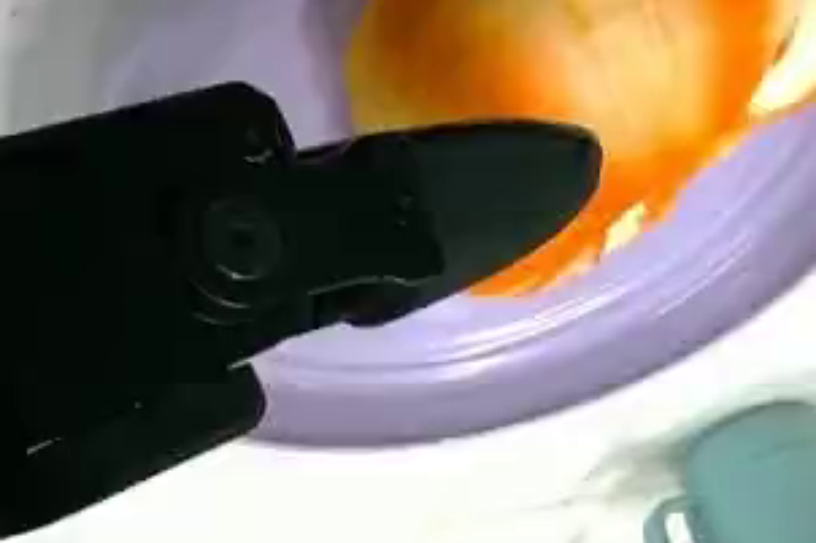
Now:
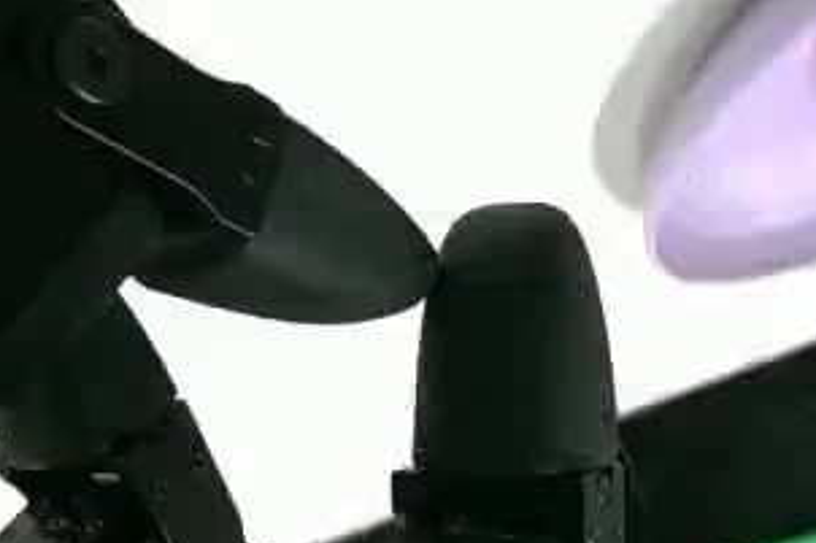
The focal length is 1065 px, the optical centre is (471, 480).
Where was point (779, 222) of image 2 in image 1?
[347, 390]
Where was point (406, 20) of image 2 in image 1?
out of view
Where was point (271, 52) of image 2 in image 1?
out of view
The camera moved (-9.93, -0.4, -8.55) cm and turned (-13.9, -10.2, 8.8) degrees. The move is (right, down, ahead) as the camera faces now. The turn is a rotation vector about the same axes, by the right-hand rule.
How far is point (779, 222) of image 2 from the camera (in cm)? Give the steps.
In image 1: (347, 390)
Lens distortion: small
With the camera's turn undone = (347, 390) rotated by (13.9, 10.2, -8.8) degrees = (503, 127)
Parallax in x = 503 - 779 = -276 px
Pixels from centre = 503 - 471 = 32 px
Depth = (focal length · move right - pixels from centre · move ahead) / parallax = (1065 · (-9.93) - 32 · (-8.55)) / (-276) = (-10575.45 - (-273.6)) / (-276) = -10301.85 / (-276) = 37.3 cm
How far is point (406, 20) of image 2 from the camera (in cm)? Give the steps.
In image 1: out of view, so can't triangulate
Estimated depth ≈ 22.2 cm
